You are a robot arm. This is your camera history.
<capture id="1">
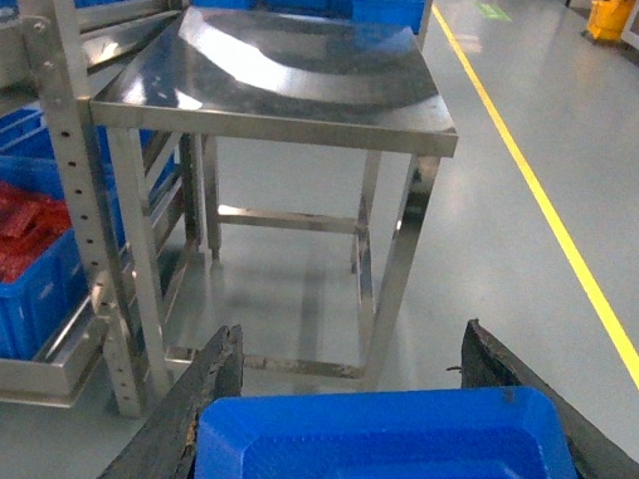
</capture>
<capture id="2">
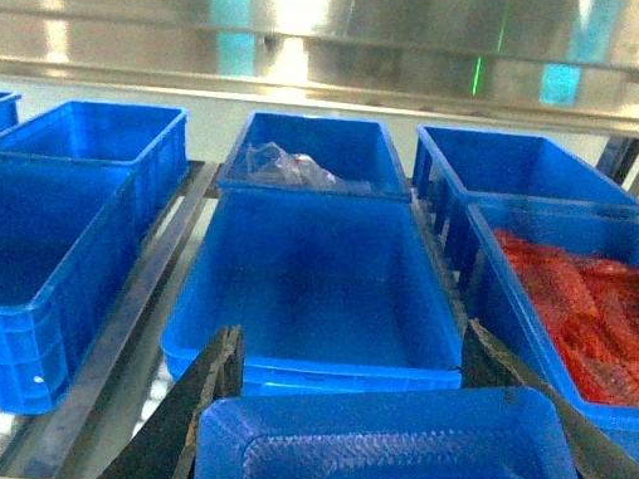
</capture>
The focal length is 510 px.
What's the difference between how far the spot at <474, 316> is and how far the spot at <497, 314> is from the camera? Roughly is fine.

Just about 5 inches.

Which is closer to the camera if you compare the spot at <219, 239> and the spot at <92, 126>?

Closer: the spot at <219, 239>

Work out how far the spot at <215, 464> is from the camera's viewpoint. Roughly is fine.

It's 3 inches away.

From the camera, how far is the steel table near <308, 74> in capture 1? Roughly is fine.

36 inches.

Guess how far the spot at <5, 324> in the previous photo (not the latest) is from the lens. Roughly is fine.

32 inches or so.

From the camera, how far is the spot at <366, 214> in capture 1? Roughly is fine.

Maybe 61 inches.

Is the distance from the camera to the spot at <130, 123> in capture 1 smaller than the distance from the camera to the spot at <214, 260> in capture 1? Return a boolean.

true

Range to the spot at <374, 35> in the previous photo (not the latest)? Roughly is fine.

Maybe 45 inches.

